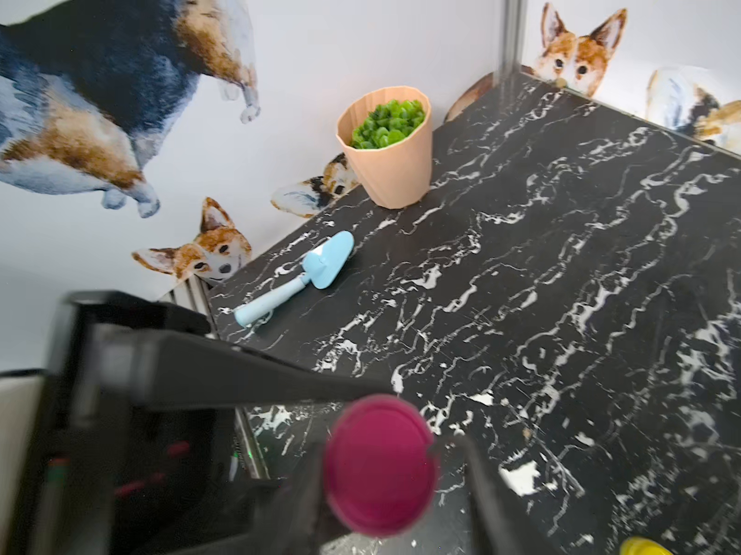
(1) How far should you strafe to line up with the pink lid located at (381, 475)?
Solution: left 0.005 meters
